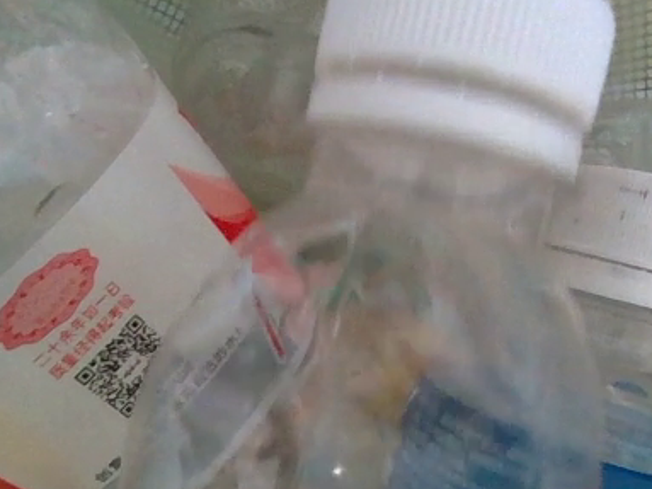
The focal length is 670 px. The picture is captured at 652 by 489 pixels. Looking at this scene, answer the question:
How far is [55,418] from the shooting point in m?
0.080

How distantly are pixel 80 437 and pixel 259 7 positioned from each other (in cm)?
10.5

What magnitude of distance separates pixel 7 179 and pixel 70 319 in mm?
17

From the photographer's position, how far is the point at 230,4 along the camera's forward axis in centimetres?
15.1

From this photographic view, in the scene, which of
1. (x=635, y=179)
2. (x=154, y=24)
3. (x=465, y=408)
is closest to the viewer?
(x=465, y=408)

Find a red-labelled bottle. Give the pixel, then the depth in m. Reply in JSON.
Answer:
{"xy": [24, 300], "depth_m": 0.075}

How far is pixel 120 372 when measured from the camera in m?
0.081

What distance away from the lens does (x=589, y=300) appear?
10.2cm

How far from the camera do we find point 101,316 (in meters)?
0.079

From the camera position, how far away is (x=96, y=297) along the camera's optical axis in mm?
78

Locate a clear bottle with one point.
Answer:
(382,454)

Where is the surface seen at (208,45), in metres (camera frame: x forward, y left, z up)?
(0.157, 0.027, 0.045)

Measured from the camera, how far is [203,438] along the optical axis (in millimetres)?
78

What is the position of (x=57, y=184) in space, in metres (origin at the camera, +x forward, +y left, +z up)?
(0.079, 0.031, 0.007)

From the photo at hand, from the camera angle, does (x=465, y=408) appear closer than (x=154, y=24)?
Yes

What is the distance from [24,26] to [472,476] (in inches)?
3.05

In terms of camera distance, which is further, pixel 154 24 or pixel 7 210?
pixel 154 24

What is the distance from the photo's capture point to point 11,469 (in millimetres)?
83
